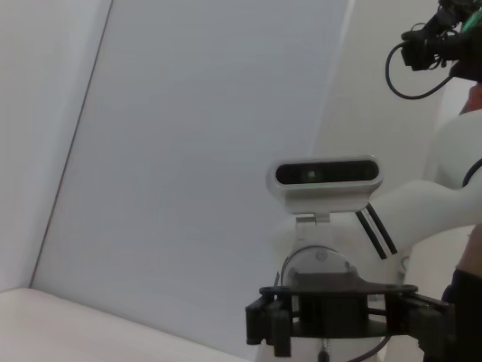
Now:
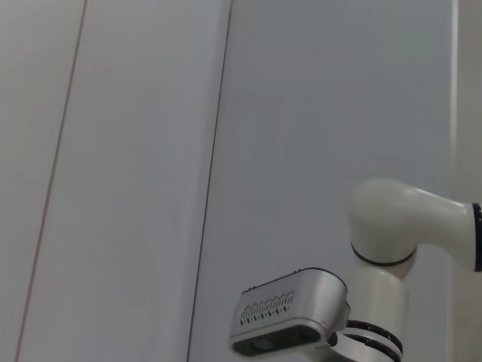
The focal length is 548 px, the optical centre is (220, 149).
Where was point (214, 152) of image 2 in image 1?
[110, 6]
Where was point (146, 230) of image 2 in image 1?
[27, 71]
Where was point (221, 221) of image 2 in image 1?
[107, 78]
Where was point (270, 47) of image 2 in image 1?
out of view
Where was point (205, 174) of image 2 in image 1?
[97, 28]
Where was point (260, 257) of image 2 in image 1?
[140, 119]
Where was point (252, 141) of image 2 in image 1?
[151, 3]
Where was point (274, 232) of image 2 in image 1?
[158, 98]
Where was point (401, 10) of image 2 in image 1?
out of view
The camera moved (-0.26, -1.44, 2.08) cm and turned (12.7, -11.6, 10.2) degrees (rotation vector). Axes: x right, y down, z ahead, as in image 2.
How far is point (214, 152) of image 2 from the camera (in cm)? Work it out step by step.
Match in image 1: (110, 6)
Lens distortion: small
Without the rotation = (110, 6) rotated by (-12.7, 11.6, -10.2) degrees = (212, 143)
Shift in y = 143 - 152 = -9 px, too small to triangulate
Depth by eye: about 93.5 cm
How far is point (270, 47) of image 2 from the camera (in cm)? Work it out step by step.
Match in image 1: out of view, so can't triangulate
Depth by eye: about 95.5 cm
